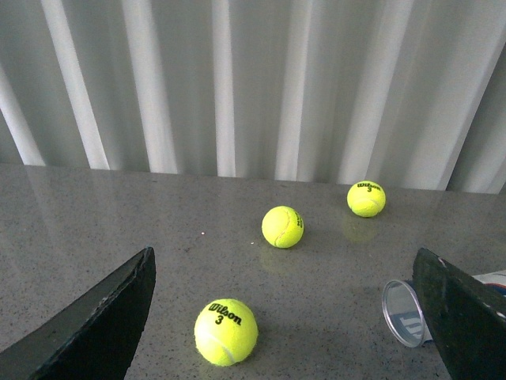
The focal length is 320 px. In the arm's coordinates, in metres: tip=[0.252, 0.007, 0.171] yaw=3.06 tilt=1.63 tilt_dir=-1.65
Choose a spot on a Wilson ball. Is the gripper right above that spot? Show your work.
Wilson ball: at (224, 331)
Spot straight below the gripper: below the picture
Offset right in the picture ≈ -0.032 m
Offset up in the picture ≈ 0.144 m
Picture right, in the arm's axes = (cos(yaw), sin(yaw)) = (cos(3.06), sin(3.06)) = (-0.997, 0.082)
Picture up, in the arm's axes = (-sin(yaw), cos(yaw)) = (-0.082, -0.997)
Move = offset right × picture right + offset up × picture up = -0.032 × (-0.997, 0.082) + 0.144 × (-0.082, -0.997) = (0.020, -0.146) m
New position = tip + move = (0.252, 0.007) + (0.020, -0.146) = (0.272, -0.139) m
Length of the move = √(0.020² + (-0.146)²) = 0.147 m
Lined up (within 0.02 m)? 0.147 ≥ 0.02, so no
